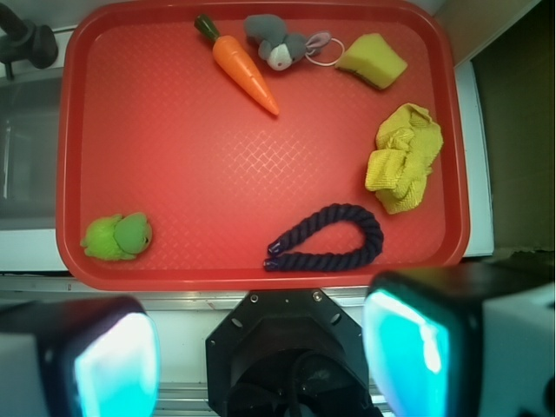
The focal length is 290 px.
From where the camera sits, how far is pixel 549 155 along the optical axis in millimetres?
226

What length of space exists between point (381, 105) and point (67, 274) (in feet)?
1.247

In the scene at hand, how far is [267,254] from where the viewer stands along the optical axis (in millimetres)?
283

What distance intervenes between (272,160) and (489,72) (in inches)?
10.21

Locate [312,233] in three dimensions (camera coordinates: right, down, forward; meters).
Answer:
(0.046, 0.020, 0.277)

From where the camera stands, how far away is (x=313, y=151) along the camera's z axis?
0.292 m

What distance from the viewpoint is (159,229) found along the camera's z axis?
0.282m

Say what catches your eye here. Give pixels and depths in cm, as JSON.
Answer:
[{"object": "green sponge", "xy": [373, 61], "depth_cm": 27.1}]

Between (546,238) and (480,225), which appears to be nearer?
(546,238)

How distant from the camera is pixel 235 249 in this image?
28.3cm

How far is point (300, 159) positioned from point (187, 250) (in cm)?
14.5

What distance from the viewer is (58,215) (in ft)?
0.884

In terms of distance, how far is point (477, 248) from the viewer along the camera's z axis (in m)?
0.294

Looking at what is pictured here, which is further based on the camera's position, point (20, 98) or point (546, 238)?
point (20, 98)

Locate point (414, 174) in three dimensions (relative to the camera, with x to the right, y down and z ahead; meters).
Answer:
(0.131, -0.034, 0.246)

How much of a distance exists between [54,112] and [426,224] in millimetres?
413

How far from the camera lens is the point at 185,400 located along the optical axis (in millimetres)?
273
